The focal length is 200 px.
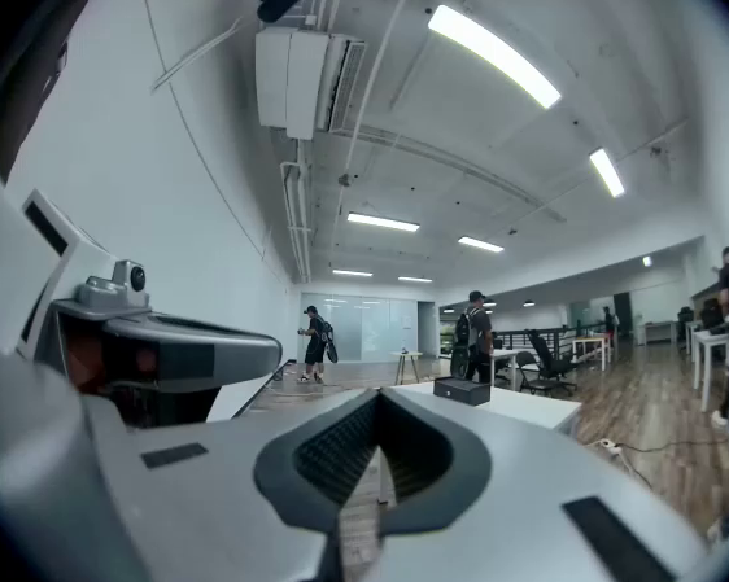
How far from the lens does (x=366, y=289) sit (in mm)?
6117

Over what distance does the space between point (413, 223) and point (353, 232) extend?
228.6cm

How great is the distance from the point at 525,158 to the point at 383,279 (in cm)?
479.1

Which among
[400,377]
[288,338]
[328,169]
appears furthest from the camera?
[288,338]

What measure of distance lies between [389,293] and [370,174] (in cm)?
380.0

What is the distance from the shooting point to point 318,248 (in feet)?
19.467

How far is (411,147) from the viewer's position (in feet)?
6.879

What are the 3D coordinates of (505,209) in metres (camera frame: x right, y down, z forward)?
(2.895, -1.725, 3.309)

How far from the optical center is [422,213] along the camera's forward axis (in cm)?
395.7

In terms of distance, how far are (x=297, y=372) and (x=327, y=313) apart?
6.882 ft

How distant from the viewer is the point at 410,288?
617.2 centimetres

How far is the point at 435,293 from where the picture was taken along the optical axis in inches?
240.14

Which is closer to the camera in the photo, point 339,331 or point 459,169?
point 459,169

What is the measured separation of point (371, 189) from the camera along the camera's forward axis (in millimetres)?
3378

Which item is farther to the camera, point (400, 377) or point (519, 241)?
point (519, 241)

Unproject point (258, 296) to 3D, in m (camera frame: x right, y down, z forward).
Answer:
(-1.609, 0.077, 2.824)

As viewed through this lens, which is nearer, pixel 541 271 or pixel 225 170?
pixel 225 170

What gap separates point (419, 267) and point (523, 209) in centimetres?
355.4

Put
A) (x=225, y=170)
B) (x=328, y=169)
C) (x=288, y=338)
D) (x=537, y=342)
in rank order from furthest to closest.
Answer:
(x=288, y=338)
(x=328, y=169)
(x=537, y=342)
(x=225, y=170)

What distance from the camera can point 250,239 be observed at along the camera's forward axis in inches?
90.70

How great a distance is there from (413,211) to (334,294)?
3.438 metres

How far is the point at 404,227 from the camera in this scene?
309.6cm

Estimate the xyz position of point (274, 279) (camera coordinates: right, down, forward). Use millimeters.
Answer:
(-1772, -228, 3709)
